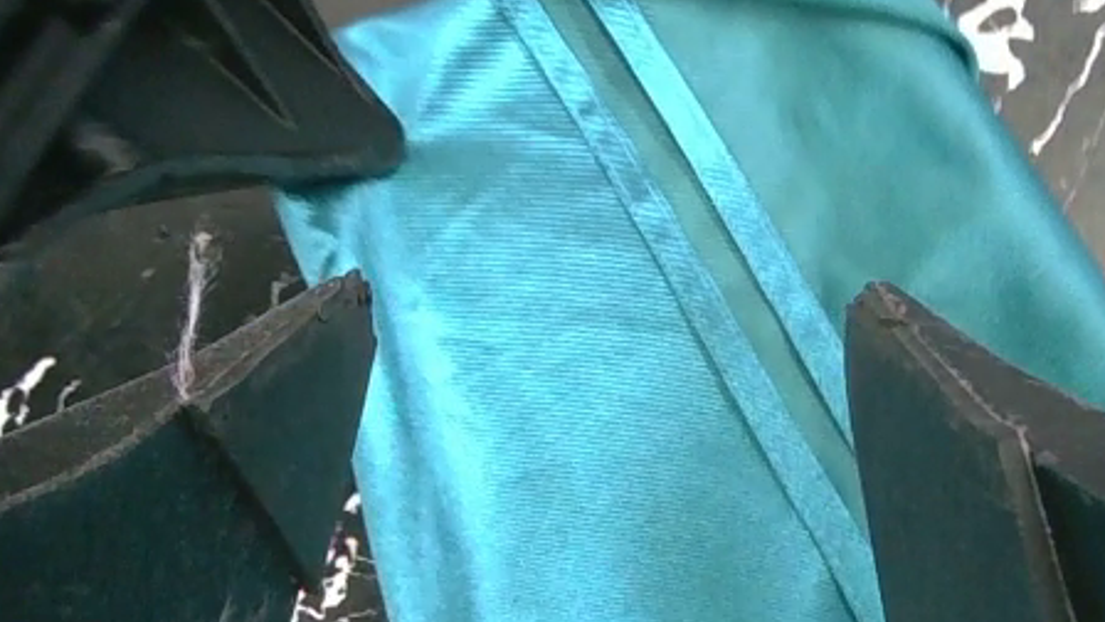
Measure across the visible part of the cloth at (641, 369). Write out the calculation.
Actual size ~ 16.2 cm
Opposite edges: (373, 537), (1011, 138)
Size in the image = sqrt((1011 - 373)**2 + (537 - 138)**2) = 752 px
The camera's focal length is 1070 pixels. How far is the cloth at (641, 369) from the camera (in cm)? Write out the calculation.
Depth = focal length * actual size / size in the image = 1070 * 16.2 / 752 = 23.1 cm
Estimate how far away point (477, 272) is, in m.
0.252
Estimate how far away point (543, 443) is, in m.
0.237
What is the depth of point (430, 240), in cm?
25.6
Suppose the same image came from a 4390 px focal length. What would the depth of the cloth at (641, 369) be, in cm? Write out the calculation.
Depth = focal length * actual size / size in the image = 4390 * 16.2 / 752 = 94.6 cm
